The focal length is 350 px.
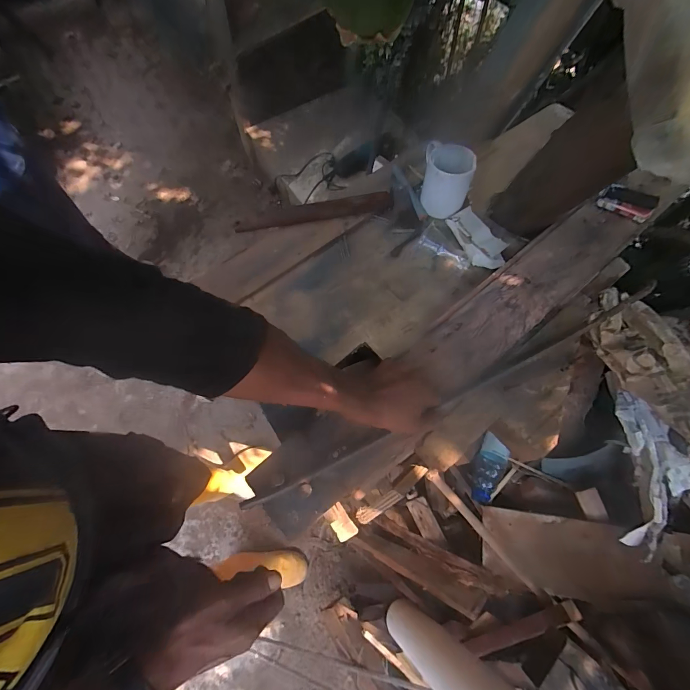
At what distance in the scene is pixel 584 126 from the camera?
1.501ft

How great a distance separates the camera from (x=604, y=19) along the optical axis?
2.932ft

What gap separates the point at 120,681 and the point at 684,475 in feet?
2.58

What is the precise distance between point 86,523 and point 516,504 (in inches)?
30.65

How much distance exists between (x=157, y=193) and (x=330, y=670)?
184.8 cm

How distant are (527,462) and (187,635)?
0.71 m

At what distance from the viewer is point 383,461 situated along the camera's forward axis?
1.501 ft

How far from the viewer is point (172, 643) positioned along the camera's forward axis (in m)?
0.32

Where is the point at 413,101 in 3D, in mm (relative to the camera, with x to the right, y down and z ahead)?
(277, -987, 1413)

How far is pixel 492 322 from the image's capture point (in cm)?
54.1

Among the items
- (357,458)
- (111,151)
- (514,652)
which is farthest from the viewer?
(111,151)

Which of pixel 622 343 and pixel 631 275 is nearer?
pixel 622 343

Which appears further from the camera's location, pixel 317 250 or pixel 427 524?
pixel 427 524

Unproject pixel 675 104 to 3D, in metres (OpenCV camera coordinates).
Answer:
(0.246, -0.180, 0.261)

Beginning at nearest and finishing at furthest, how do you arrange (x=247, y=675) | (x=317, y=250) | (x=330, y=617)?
(x=317, y=250)
(x=330, y=617)
(x=247, y=675)

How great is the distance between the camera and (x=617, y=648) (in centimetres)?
62.5

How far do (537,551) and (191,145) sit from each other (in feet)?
6.88

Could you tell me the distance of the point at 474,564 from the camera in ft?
2.51

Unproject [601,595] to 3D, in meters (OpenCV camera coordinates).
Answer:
(0.480, 0.468, 0.653)

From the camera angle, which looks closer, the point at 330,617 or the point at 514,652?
the point at 514,652

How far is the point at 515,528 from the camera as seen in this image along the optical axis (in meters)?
0.73

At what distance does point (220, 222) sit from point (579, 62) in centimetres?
135.4

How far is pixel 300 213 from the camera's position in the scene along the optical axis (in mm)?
647
